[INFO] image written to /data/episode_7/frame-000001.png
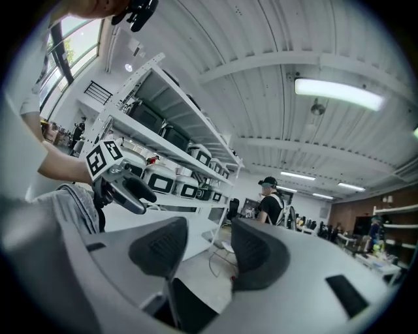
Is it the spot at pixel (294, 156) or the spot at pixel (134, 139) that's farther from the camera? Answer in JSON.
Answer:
{"estimate": "spot at pixel (294, 156)"}
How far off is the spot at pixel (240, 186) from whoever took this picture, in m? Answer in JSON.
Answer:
{"estimate_m": 5.41}
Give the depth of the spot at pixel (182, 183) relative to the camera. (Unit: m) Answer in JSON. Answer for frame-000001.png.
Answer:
{"estimate_m": 1.06}
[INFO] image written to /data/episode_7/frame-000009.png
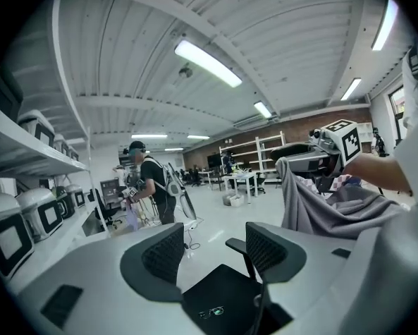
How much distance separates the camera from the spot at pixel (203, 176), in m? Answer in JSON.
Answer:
{"estimate_m": 5.75}
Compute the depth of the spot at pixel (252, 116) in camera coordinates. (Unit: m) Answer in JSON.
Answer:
{"estimate_m": 3.78}
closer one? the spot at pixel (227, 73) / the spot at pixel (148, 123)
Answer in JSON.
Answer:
{"estimate": "spot at pixel (227, 73)"}
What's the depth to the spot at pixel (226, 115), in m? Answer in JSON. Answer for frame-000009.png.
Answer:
{"estimate_m": 3.68}
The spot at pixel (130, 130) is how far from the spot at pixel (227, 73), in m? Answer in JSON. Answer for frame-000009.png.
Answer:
{"estimate_m": 3.63}
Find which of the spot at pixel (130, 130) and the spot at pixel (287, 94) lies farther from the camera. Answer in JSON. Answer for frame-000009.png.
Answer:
{"estimate": "spot at pixel (130, 130)"}
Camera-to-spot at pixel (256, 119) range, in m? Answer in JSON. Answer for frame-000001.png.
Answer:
{"estimate_m": 1.93}
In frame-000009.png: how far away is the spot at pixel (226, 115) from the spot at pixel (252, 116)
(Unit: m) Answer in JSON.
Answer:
{"estimate_m": 1.07}
